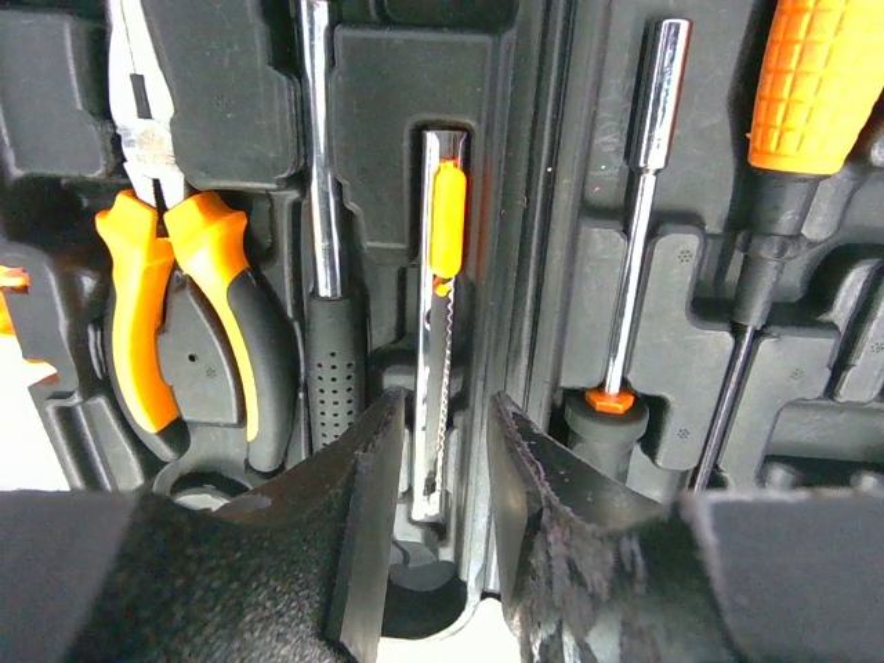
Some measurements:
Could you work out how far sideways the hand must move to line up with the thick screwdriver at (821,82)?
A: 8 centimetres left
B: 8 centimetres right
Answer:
B: 8 centimetres right
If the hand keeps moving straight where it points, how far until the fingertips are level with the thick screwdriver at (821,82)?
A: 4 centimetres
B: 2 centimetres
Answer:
A: 4 centimetres
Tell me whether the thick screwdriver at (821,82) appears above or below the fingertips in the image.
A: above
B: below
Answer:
A: above
